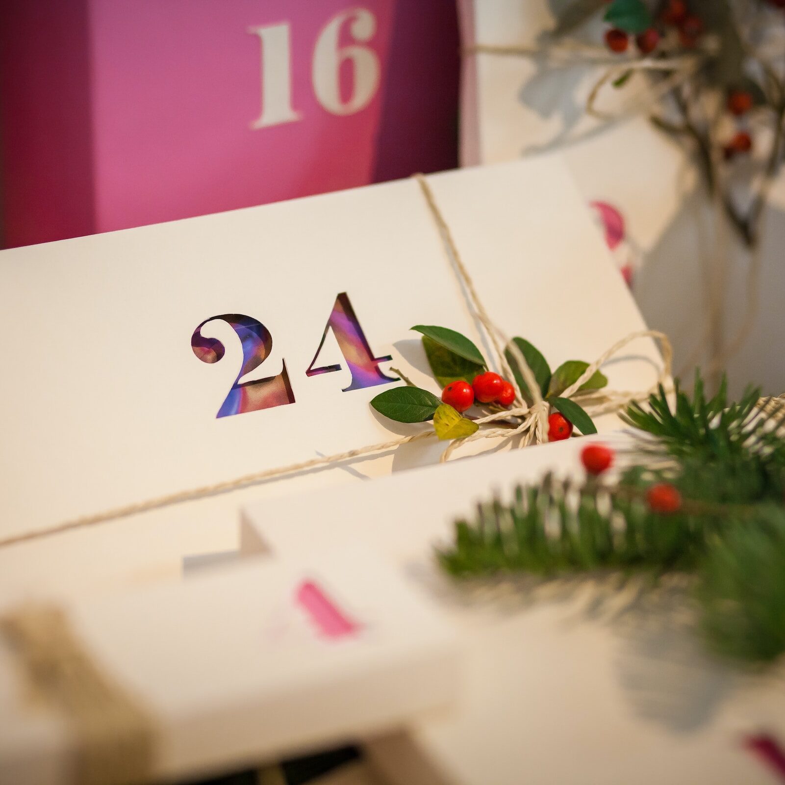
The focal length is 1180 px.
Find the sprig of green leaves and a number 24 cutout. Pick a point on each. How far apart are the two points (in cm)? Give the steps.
Sprig of green leaves: at (467, 367), depth: about 37.8 cm
Number 24 cutout: at (280, 382), depth: about 36.7 cm
Difference in the image plane: about 5.9 cm
Depth difference = 37.8 - 36.7 = 1.1 cm
Total distance = sqrt(difference in the image plane^2 + depth difference^2) = sqrt(5.9^2 + 1.1^2) = 6.0 cm
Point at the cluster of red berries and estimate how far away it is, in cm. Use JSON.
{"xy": [500, 396], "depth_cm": 36.7}
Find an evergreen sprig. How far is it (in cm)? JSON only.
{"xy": [574, 534], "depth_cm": 27.8}
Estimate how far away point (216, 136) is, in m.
0.45
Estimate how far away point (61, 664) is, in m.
0.25
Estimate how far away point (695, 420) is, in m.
0.33
